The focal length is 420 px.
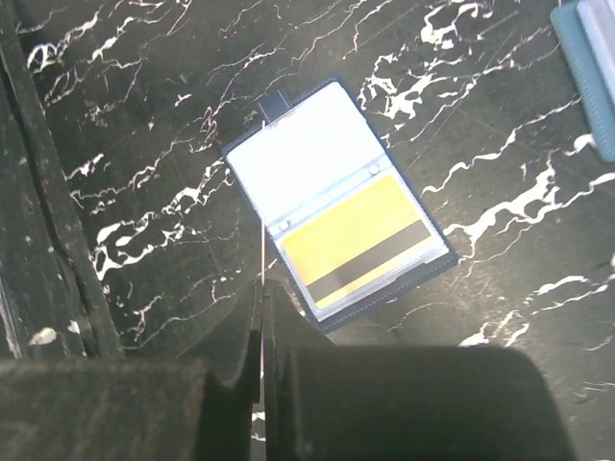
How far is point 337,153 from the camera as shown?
28.6 centimetres

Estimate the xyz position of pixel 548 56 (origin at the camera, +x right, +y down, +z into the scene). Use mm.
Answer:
(151, -110, 277)

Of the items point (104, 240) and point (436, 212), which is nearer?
point (436, 212)

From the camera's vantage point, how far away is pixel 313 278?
280 millimetres

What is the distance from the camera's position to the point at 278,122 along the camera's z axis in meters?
0.295

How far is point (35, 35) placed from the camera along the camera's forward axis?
38.8cm

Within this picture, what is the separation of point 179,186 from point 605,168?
286 millimetres

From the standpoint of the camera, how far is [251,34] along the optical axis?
0.329 metres

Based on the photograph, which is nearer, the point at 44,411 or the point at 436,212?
the point at 44,411

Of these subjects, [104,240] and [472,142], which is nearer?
[472,142]

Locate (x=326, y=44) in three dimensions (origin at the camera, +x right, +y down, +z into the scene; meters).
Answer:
(0.013, -0.138, 0.313)

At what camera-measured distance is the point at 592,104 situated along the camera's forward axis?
26.3 centimetres

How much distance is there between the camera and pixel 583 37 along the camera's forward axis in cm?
26.8

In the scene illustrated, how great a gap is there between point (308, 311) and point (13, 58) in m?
0.389

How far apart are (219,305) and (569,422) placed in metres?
0.228

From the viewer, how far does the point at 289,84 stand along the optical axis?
0.316 metres

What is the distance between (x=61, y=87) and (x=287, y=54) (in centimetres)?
22.1

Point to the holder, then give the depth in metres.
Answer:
(299,158), 0.291 metres
